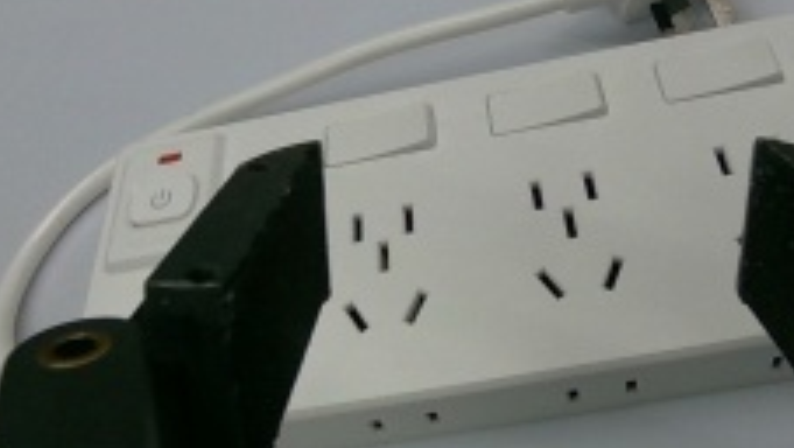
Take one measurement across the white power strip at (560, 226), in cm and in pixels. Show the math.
Actual size ≈ 8.6 cm
Opposite edges: (529, 69), (596, 409)
Size in the image = √((596 - 529)² + (409 - 69)²) = 347 px
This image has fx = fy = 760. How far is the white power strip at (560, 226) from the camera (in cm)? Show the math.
Depth = focal length × actual size / size in the image = 760 × 8.6 / 347 = 18.8 cm
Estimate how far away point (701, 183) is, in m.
0.17
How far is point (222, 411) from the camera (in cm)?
7.1
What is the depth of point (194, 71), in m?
0.27
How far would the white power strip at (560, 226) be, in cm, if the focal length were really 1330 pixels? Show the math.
Depth = focal length × actual size / size in the image = 1330 × 8.6 / 347 = 33.0 cm
